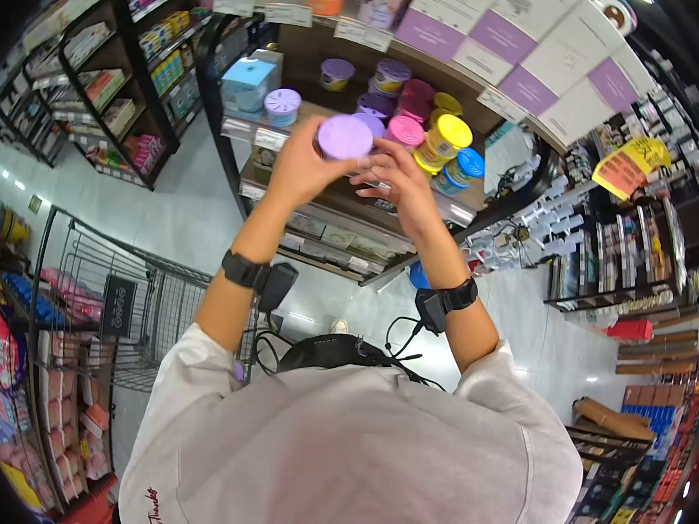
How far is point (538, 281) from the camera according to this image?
72.87 inches

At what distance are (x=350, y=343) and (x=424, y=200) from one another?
0.297 meters

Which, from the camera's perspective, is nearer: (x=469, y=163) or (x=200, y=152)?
(x=469, y=163)

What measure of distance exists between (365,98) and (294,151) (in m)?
0.274

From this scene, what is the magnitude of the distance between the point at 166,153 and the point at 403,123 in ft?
5.625

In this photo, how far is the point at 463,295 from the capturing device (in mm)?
351

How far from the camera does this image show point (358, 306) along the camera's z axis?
1528 mm

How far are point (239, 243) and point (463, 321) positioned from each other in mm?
333

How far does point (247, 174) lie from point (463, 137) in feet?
2.038

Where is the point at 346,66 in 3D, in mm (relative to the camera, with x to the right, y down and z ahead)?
(-10, -447, 494)

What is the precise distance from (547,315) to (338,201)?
7.058ft

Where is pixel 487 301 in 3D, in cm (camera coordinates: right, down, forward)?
(102.1, 29.4, 178.7)

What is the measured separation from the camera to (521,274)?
1813mm

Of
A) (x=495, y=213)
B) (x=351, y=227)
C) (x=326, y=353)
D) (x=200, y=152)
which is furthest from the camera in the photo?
(x=200, y=152)

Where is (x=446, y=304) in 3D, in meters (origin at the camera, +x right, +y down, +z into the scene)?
(0.138, 0.061, 0.364)

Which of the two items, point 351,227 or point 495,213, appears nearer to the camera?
point 495,213

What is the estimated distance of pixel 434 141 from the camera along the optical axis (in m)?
0.421

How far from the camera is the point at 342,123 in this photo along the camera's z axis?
34.7 cm

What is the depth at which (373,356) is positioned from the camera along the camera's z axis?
0.481 metres

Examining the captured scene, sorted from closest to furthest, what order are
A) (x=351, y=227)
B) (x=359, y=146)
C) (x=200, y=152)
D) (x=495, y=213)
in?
(x=359, y=146)
(x=495, y=213)
(x=351, y=227)
(x=200, y=152)

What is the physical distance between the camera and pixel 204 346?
284mm

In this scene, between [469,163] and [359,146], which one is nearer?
[359,146]

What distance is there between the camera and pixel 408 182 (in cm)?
32.0
